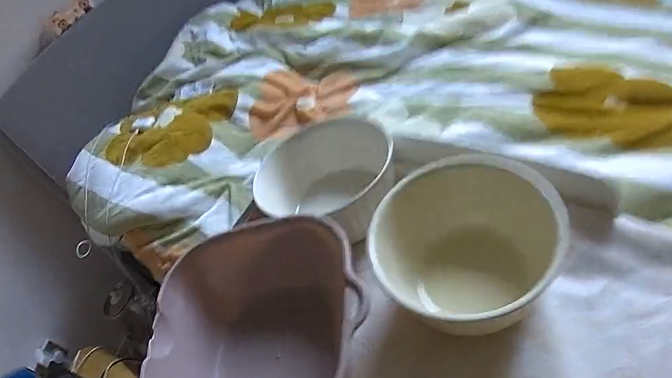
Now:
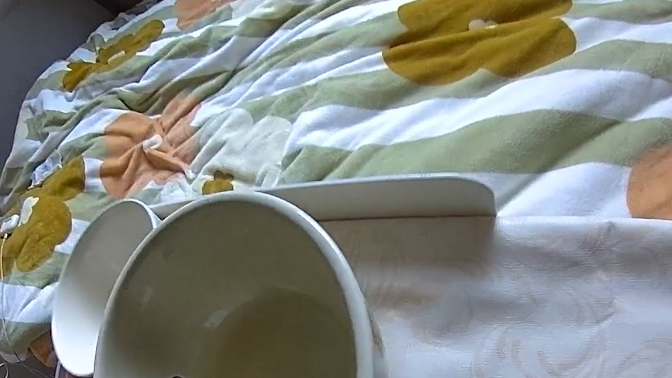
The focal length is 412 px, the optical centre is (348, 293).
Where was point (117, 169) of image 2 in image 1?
[266, 113]
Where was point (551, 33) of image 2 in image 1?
[666, 127]
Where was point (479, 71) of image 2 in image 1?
[603, 138]
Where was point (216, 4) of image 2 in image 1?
[389, 7]
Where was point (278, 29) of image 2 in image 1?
[442, 49]
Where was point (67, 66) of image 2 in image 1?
[237, 12]
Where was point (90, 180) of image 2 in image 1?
[238, 113]
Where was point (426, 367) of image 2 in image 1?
[556, 288]
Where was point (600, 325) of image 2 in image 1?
[667, 297]
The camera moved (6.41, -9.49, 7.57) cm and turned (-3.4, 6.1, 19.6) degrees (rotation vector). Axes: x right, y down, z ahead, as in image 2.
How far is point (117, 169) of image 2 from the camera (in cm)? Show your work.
Same point in image 1: (266, 113)
Lens distortion: too large to triangulate
Depth by eye ≈ 66.8 cm
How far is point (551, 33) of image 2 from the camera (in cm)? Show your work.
Same point in image 1: (666, 127)
Lens distortion: too large to triangulate
Depth by eye ≈ 42.8 cm
